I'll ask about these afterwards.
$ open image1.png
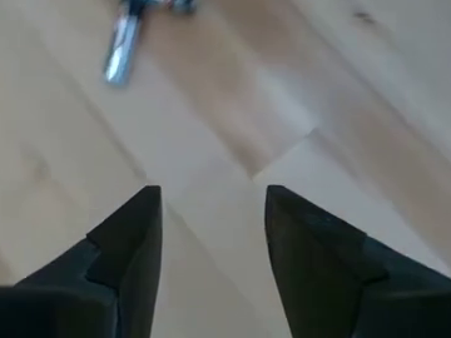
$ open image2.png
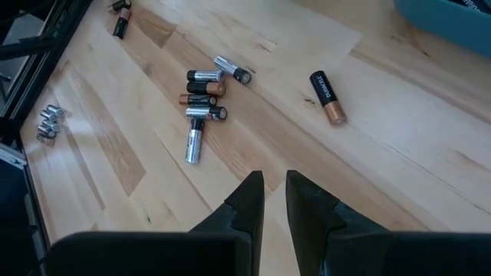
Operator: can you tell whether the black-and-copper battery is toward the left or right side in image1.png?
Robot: left
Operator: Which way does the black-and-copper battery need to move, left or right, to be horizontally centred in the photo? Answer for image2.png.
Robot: left
